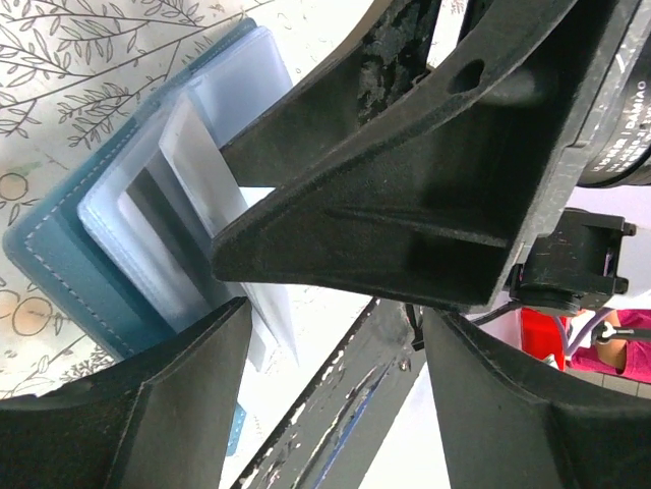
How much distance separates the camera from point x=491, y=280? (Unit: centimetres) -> 11.9cm
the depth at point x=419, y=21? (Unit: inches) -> 6.0in
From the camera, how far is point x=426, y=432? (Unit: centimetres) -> 44.7cm
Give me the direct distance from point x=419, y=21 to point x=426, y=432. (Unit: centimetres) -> 40.8cm
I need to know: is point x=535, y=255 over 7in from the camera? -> yes
